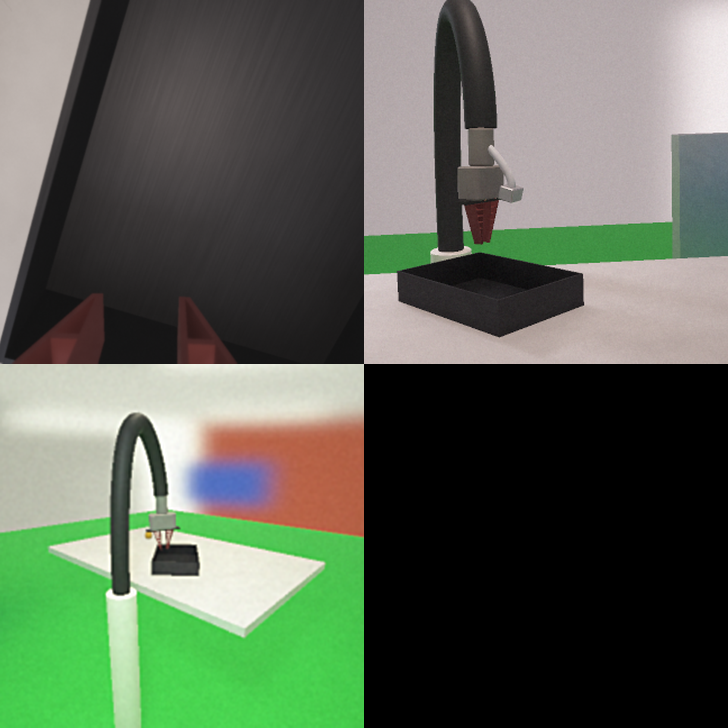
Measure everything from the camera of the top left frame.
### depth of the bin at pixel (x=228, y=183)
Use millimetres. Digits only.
166

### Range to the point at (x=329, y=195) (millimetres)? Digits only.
171

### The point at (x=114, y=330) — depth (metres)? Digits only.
0.165

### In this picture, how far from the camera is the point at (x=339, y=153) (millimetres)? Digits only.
166

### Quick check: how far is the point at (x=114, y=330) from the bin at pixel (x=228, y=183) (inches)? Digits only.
3.8

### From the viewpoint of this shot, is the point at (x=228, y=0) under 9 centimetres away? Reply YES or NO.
NO.

